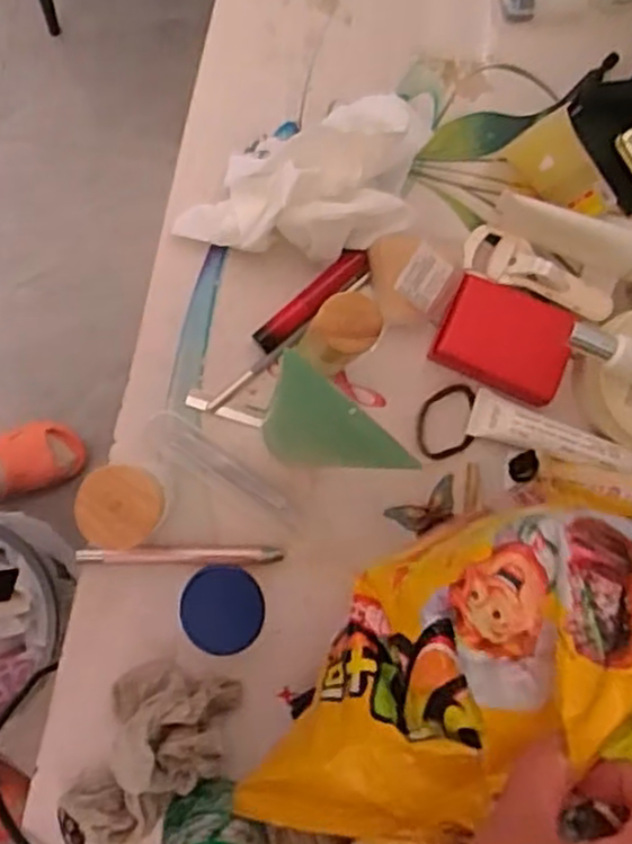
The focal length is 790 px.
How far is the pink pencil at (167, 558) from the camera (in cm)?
51.6
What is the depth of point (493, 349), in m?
0.519
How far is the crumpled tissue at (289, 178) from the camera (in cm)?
53.8
